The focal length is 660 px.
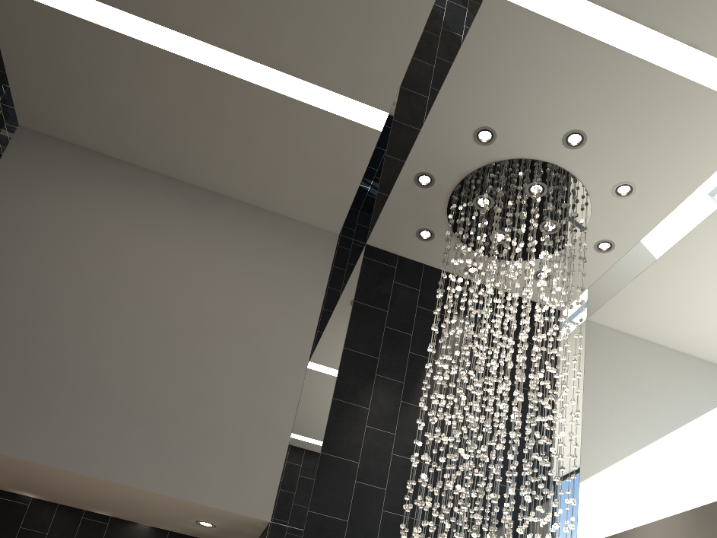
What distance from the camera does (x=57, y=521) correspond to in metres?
5.90

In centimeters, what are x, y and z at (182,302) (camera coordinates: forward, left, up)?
(616, 163, -31)

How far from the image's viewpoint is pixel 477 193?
633 centimetres

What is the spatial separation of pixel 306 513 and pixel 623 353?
4137 mm

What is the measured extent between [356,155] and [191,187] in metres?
1.78

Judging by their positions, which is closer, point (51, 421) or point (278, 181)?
point (51, 421)

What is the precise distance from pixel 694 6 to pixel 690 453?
14.4 feet

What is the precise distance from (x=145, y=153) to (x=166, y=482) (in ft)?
10.6

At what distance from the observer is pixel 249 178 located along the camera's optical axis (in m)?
6.73

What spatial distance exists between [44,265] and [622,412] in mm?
5903

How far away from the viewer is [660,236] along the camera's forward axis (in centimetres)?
634

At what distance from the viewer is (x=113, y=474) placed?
5099mm

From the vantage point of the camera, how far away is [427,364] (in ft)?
17.7

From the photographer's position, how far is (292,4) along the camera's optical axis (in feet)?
17.4

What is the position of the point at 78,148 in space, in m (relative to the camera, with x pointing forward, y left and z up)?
(6.79, 2.70, 1.13)

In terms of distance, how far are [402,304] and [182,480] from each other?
9.45 feet

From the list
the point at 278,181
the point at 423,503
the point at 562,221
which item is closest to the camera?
the point at 423,503

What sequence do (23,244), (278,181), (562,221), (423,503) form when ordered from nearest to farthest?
(423,503) < (562,221) < (23,244) < (278,181)

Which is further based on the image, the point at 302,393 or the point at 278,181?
the point at 278,181

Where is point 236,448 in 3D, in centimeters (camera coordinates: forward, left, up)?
(551, 107, -153)

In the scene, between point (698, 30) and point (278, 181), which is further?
point (278, 181)

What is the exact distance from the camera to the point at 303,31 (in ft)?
17.9

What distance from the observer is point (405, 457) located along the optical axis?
19.4ft
